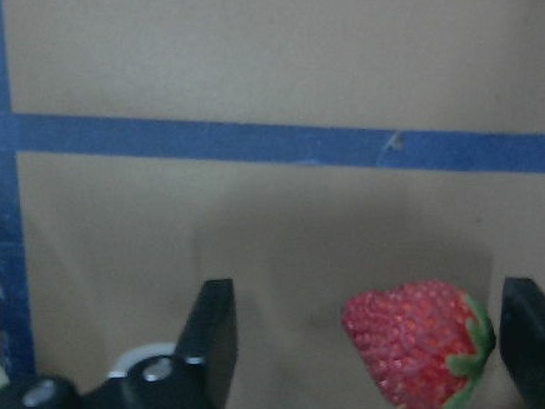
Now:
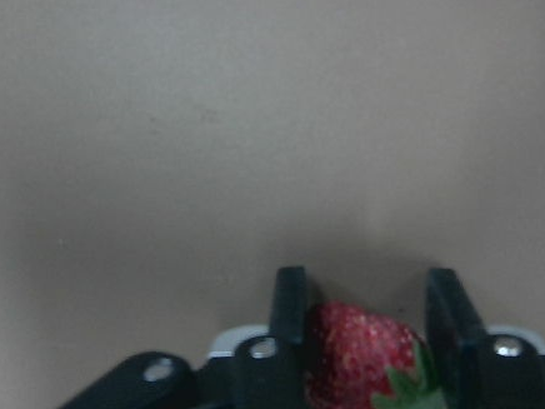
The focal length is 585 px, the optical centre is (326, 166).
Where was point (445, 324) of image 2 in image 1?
on the gripper
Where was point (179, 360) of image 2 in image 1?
on the gripper
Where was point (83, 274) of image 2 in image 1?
out of view
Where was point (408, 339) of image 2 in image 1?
moved
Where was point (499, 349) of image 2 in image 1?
on the gripper
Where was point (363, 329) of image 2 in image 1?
moved
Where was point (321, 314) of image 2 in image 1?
moved
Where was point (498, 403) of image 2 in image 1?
on the gripper
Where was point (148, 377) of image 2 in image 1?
on the gripper
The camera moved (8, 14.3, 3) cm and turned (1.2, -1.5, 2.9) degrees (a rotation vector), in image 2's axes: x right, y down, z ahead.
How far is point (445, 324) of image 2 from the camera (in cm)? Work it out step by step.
Same point in image 1: it moves with the camera, so can't triangulate
Estimated depth ≈ 13.0 cm
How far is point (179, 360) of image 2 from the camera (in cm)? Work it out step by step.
Same point in image 1: it moves with the camera, so can't triangulate
Estimated depth ≈ 11.1 cm
